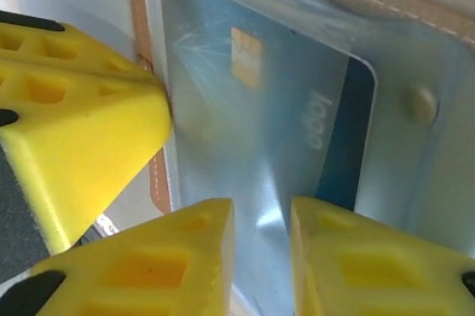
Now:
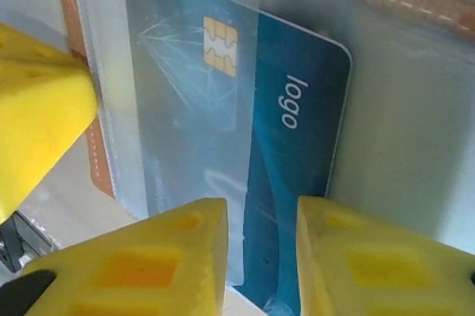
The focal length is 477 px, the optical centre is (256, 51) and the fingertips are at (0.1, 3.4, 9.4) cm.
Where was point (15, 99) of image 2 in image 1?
[85, 121]
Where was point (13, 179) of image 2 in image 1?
[79, 206]
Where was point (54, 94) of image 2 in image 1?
[127, 115]
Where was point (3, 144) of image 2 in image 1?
[69, 169]
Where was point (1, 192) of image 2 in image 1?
[66, 219]
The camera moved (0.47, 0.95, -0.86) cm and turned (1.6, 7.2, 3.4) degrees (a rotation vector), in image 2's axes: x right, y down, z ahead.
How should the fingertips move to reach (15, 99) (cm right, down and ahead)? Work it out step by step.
In image 1: (85, 121)
Lens distortion: small
Corrected for the turn = (85, 121) rotated by (-1.6, -7.2, -3.4) degrees = (18, 151)
Disparity in y = 151 − 99 = 52 px
Pixels from centre = 151 − 51 = 100 px
Depth = (focal length × move down − pixels from centre × move ahead) ÷ disparity = (477 × 0.95 − 100 × (-0.86)) ÷ 52 = (453.15 − (-86)) ÷ 52 = 539.15 ÷ 52 = 10.4 cm
Right of the camera = (x − centre x) × depth ÷ focal length = (15 − 256) × 10.4 ÷ 477 = -5.3 cm
Down from the camera = (y − centre y) × depth ÷ focal length = (99 − 51) × 10.4 ÷ 477 = 1.0 cm
Offset = (right, down, depth) − fingertips = (-5.3, 1.0, 10.4) − (0.1, 3.4, 9.4) = (-5.4, -2.4, 1.0) cm
Between the fingers? no
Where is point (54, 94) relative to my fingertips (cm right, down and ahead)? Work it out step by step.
In image 1: (127, 115)
Lens distortion: small
Corrected for the turn = (127, 115) rotated by (-1.6, -7.2, -3.4) degrees = (64, 141)
Disparity in y = 141 − 94 = 47 px
Pixels from centre = 141 − 51 = 90 px
Depth = (focal length × move down − pixels from centre × move ahead) ÷ disparity = (477 × 0.95 − 90 × (-0.86)) ÷ 47 = (453.15 − (-77.4)) ÷ 47 = 530.55 ÷ 47 = 11.3 cm
Right of the camera = (x − centre x) × depth ÷ focal length = (54 − 256) × 11.3 ÷ 477 = -4.8 cm
Down from the camera = (y − centre y) × depth ÷ focal length = (94 − 51) × 11.3 ÷ 477 = 1.0 cm
Offset = (right, down, depth) − fingertips = (-4.8, 1.0, 11.3) − (0.1, 3.4, 9.4) = (-4.9, -2.4, 1.9) cm
Between the fingers? no
